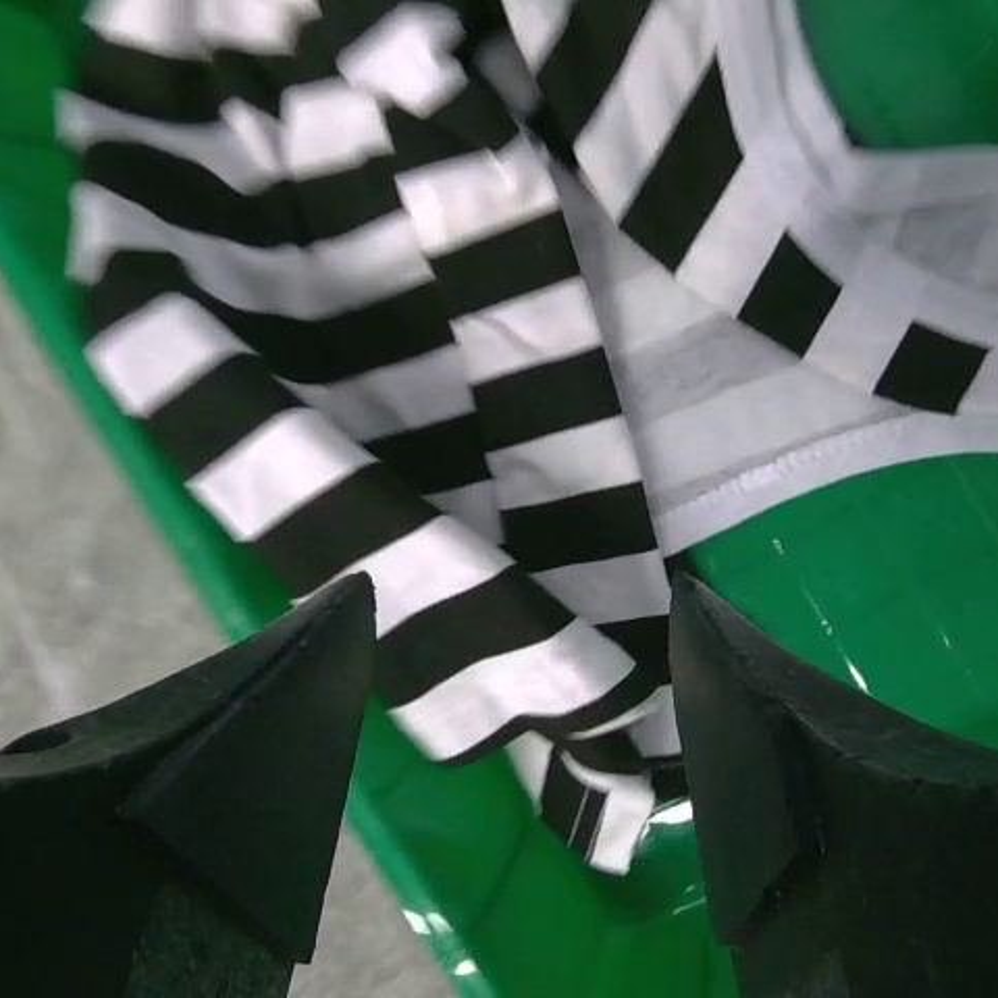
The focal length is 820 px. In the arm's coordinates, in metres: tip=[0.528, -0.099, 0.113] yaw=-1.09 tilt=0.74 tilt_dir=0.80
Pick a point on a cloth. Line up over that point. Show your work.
Cloth: at (431, 269)
Going straight down, the gripper lands at: (604, 516)
Offset right in the picture ≈ -0.044 m
Offset up in the picture ≈ 0.065 m
Picture right, in the arm's axes = (cos(yaw), sin(yaw)) = (cos(-1.09), sin(-1.09)) = (0.462, -0.887)
Picture up, in the arm's axes = (-sin(yaw), cos(yaw)) = (0.887, 0.462)
Move = offset right × picture right + offset up × picture up = -0.044 × (0.462, -0.887) + 0.065 × (0.887, 0.462) = (0.037, 0.069) m
Goal = tip + move = (0.528, -0.099) + (0.037, 0.069) = (0.565, -0.030) m
Distance to move = √(0.037² + 0.069²) = 0.078 m
Lined up before moving (within 0.02 m)? 0.078 ≥ 0.02, so no
